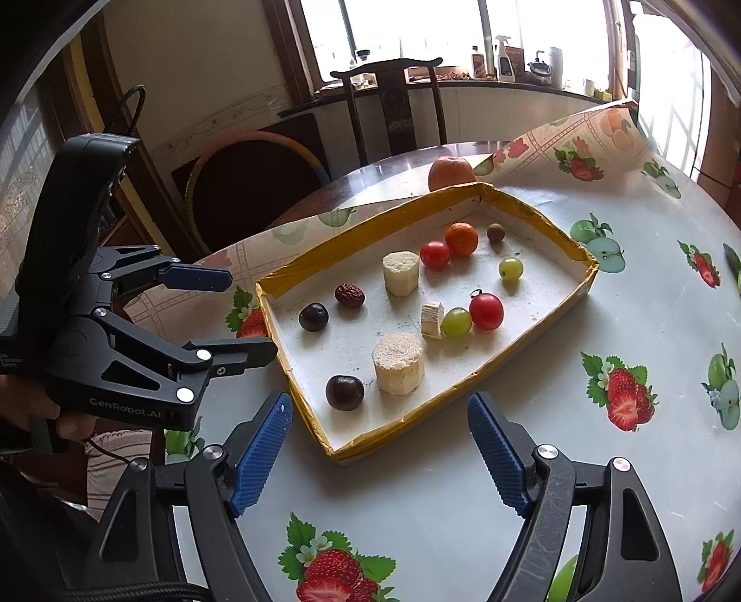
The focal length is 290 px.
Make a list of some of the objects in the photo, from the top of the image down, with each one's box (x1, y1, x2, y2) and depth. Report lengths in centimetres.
- dark wooden chair: [330, 57, 447, 166], 88.0 cm
- yellow cardboard tray: [256, 182, 599, 461], 28.4 cm
- small orange fruit: [445, 222, 478, 257], 27.7 cm
- small brown round fruit: [487, 223, 505, 244], 29.0 cm
- red cherry tomato: [420, 240, 451, 270], 27.6 cm
- white cylindrical chunk: [383, 251, 420, 297], 25.3 cm
- green grape: [499, 257, 524, 282], 25.3 cm
- small brown round fruit: [335, 283, 365, 308], 26.6 cm
- red cherry tomato: [469, 289, 504, 331], 22.0 cm
- white cylindrical chunk: [421, 302, 445, 339], 22.2 cm
- dark purple grape: [299, 303, 329, 332], 25.2 cm
- green grape: [441, 307, 472, 338], 22.3 cm
- white cylindrical chunk: [371, 333, 424, 395], 19.9 cm
- small brown round fruit: [326, 375, 364, 411], 19.6 cm

